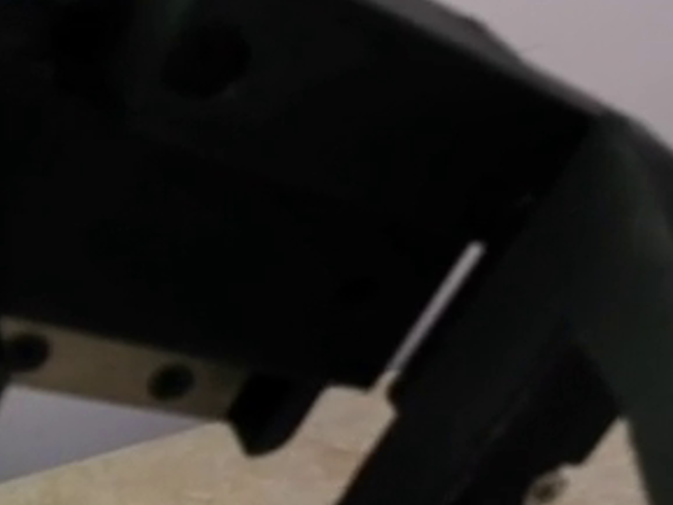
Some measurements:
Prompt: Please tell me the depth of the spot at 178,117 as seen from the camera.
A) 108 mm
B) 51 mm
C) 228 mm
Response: A)

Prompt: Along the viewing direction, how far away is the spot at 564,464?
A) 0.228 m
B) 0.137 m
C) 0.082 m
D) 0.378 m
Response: B)

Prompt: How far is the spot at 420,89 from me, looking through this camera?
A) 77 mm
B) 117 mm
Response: B)

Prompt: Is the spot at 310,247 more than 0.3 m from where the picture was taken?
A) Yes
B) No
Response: B)

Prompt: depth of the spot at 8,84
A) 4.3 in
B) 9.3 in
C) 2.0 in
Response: A)

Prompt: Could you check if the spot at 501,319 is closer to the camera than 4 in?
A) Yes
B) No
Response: B)

